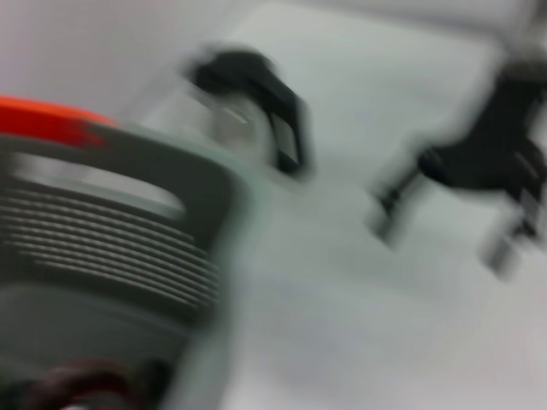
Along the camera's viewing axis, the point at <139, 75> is 23.5 inches out.
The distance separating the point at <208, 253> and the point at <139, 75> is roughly 12.8 inches.
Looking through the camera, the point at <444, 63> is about 28.7 inches away.
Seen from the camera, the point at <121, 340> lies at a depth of 16.4 inches.
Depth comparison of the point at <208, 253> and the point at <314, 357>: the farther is the point at <314, 357>.
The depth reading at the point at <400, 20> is 32.0 inches.
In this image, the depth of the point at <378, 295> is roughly 18.0 inches.
